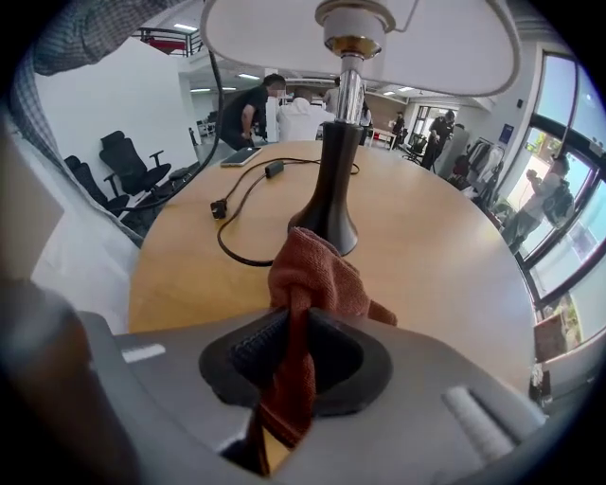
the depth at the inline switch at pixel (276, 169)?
315 mm

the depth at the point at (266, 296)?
133 mm

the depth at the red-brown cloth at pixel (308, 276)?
105 mm

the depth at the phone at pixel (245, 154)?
403 mm

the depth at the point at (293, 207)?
232 mm

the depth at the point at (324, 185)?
138 mm

